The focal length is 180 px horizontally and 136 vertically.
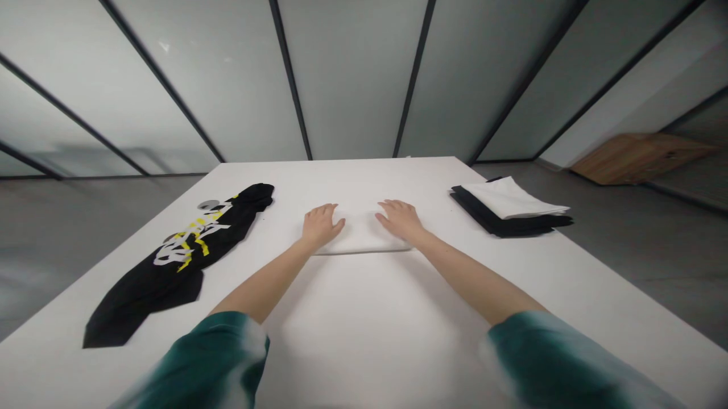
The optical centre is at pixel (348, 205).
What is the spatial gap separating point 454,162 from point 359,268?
2.839ft

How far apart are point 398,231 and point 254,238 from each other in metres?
0.386

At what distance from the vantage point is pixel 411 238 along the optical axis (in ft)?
1.225

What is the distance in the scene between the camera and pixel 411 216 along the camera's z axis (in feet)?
1.403

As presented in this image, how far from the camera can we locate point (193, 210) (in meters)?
0.613

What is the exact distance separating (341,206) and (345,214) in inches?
2.53

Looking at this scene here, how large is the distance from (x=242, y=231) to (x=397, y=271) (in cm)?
43.6

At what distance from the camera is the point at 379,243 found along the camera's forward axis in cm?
43.6

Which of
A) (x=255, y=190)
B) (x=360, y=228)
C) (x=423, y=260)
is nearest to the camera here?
(x=423, y=260)

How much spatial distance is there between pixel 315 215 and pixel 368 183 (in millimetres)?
345

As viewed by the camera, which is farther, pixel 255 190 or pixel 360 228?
pixel 255 190

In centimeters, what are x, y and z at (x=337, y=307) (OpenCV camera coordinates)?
(-2.2, 26.3, 34.3)

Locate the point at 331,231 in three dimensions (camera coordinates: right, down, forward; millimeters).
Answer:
(-39, 83, 420)

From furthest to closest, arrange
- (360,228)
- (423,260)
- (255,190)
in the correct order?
(255,190), (360,228), (423,260)

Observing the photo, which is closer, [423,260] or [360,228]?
[423,260]

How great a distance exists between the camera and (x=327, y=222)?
16.65 inches

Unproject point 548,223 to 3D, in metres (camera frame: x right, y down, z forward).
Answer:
(0.553, 0.067, 0.487)

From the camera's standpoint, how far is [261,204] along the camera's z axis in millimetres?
610

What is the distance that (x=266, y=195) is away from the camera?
64.8 centimetres

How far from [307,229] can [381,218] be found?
0.606 ft

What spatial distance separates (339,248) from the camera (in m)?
0.434

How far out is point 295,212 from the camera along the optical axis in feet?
1.867
